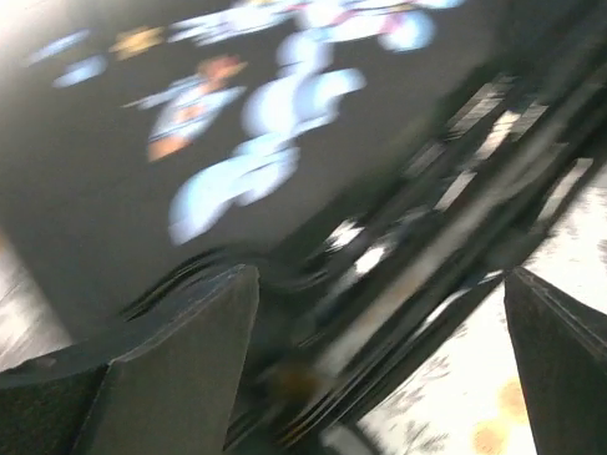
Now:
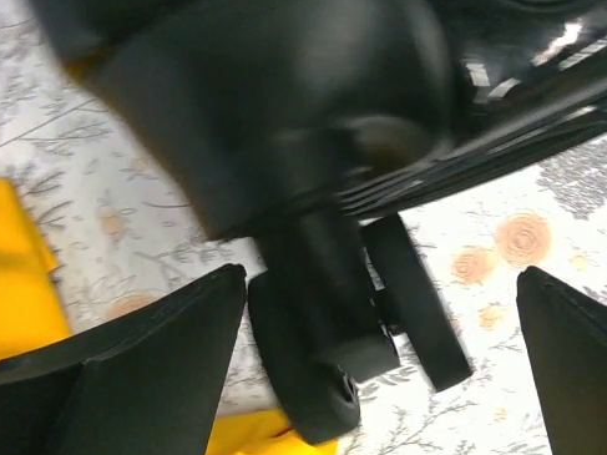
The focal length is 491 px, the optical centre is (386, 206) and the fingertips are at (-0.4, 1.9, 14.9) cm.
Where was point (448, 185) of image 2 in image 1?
[383, 382]
